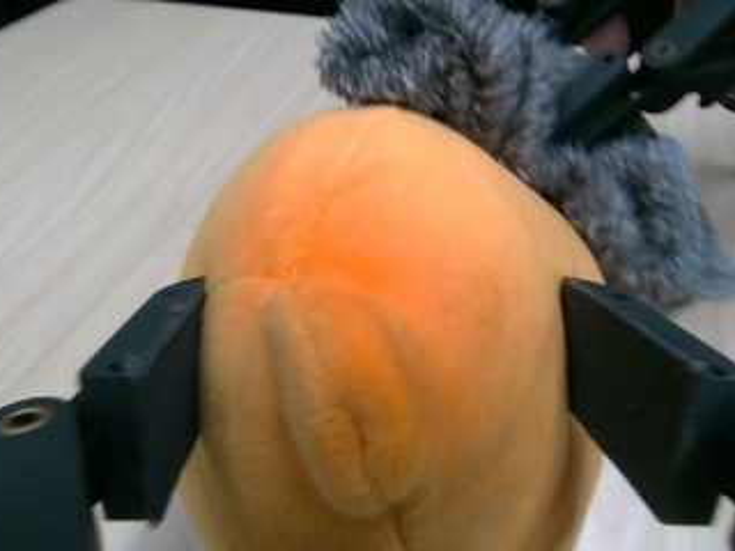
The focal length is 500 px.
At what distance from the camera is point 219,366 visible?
3.14 inches

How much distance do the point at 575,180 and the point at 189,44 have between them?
0.386 m

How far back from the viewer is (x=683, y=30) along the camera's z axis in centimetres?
12.5

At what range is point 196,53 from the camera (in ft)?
1.295

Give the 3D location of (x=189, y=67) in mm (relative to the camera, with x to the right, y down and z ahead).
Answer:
(-138, -161, 378)

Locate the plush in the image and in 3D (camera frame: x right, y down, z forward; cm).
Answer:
(396, 265), at (0.4, -0.2, 8.0)

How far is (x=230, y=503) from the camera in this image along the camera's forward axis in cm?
7.9

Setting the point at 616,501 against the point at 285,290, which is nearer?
the point at 285,290

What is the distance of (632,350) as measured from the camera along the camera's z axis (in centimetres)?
7.7

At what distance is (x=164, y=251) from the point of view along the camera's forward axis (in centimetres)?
24.2

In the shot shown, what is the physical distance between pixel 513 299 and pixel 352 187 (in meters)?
0.033

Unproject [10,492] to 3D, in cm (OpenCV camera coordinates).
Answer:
(-3.6, 2.2, 4.8)

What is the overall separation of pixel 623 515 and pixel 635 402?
107 mm

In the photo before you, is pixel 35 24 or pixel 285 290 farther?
pixel 35 24

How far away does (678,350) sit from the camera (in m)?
0.070

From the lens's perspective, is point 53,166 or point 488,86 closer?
point 488,86

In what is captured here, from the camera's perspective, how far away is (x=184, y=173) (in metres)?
0.285
